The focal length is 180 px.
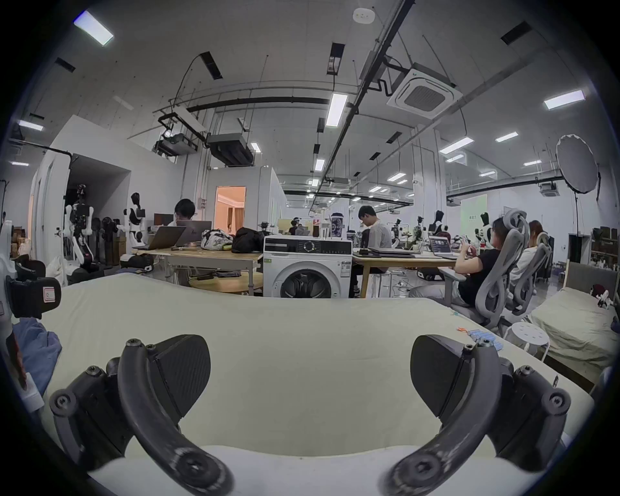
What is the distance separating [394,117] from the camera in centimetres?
490.2

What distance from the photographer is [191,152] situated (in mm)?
4644

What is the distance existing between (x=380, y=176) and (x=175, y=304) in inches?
354.11

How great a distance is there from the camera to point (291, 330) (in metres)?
0.567

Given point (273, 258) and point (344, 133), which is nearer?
point (273, 258)

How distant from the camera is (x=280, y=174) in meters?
8.148

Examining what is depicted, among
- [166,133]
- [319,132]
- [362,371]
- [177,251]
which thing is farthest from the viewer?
[319,132]

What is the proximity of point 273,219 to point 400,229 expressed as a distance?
4714mm

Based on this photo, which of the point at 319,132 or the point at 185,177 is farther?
the point at 319,132

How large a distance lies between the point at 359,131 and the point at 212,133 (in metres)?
5.562

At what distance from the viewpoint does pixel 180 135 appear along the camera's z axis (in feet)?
11.966

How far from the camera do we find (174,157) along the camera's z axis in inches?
182.51

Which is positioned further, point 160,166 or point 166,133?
point 160,166

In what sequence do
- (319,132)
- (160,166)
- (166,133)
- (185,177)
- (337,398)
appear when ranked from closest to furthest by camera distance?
(337,398)
(166,133)
(160,166)
(185,177)
(319,132)

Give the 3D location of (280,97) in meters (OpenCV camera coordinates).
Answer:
(-0.608, -3.088, 2.899)

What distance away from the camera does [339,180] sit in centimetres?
799.1

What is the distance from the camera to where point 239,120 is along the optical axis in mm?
5500

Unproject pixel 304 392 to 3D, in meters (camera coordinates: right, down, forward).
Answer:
(-0.011, 0.291, 0.296)

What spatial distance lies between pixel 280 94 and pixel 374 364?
5.950 meters

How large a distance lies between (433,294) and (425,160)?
6262 millimetres

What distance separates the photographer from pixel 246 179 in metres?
5.789

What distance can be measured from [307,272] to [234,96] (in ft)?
19.476

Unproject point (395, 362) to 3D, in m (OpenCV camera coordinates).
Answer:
(0.221, 0.296, 0.383)
